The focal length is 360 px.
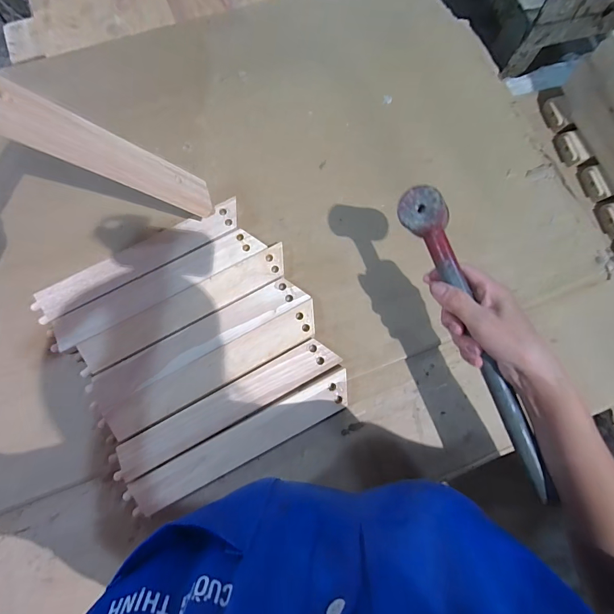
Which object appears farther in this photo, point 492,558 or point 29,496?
point 29,496

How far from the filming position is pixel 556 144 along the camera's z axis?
2.109 ft

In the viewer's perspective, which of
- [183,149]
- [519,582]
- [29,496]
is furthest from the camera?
[183,149]

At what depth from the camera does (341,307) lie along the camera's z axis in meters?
0.49

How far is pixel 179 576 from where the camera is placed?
0.716ft

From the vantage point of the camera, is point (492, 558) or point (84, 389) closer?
point (492, 558)

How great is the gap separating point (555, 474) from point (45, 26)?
97.7cm

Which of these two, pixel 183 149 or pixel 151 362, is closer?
pixel 151 362

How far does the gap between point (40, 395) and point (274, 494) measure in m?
0.36

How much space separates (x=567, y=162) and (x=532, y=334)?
19.77 inches

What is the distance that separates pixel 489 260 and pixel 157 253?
0.47 metres

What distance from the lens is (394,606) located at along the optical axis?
184 mm

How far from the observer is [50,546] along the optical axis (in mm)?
416

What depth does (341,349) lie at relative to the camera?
1.552ft

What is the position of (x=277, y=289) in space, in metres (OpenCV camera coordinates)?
(-0.038, -0.023, 0.470)

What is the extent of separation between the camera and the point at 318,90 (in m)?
0.55

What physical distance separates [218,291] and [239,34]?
42.5 centimetres

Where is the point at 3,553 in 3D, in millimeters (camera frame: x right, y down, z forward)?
(-345, 280, 411)

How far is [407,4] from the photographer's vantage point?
579mm

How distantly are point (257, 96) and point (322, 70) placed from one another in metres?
0.11

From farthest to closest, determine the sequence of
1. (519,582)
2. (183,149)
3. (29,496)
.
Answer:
(183,149), (29,496), (519,582)

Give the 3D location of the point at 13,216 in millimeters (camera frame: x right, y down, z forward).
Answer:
(-411, -126, 506)

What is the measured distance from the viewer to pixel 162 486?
415 mm
